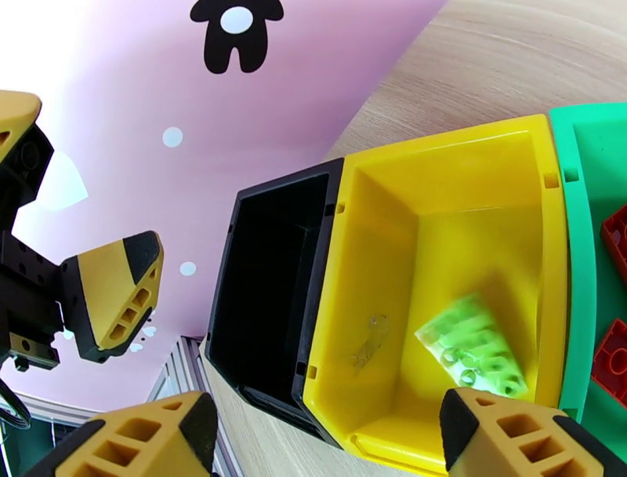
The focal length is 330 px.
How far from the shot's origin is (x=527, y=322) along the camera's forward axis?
159 millimetres

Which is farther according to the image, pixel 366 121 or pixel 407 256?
pixel 366 121

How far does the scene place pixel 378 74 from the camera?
0.37m

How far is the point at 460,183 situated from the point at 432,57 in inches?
7.08

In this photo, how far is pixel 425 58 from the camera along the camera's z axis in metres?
0.28

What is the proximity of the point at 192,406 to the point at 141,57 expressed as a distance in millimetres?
315

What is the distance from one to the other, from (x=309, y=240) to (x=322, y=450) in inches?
7.50

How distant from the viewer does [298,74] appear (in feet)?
1.08

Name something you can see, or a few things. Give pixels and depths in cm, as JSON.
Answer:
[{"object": "yellow container", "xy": [439, 150], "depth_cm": 15.0}]

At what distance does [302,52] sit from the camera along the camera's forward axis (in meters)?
0.31

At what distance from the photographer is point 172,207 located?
13.87 inches

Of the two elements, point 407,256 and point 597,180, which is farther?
point 407,256

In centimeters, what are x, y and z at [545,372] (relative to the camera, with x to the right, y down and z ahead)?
(7.8, 4.4, 8.8)

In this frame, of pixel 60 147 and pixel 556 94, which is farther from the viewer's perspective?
pixel 60 147

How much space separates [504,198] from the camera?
0.18 metres

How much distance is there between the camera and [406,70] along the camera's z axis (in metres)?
0.29

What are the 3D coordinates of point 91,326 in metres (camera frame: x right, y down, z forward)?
(-0.121, 0.041, 0.133)

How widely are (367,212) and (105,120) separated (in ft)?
0.92
